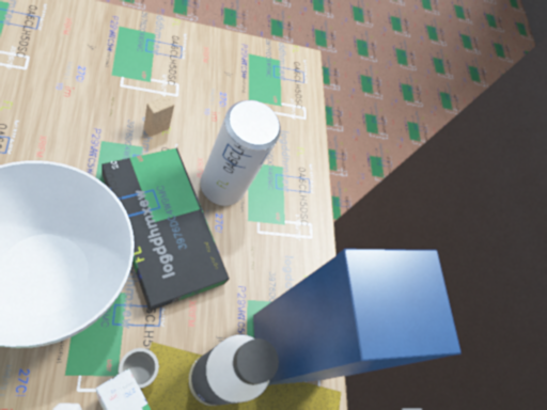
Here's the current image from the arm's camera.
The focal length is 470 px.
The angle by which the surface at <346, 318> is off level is 90°.
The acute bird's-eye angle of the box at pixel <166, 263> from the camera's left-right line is 66°.
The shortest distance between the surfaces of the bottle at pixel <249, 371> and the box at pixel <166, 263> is 6 centimeters.
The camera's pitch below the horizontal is 60°.
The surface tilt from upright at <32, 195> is 27°.
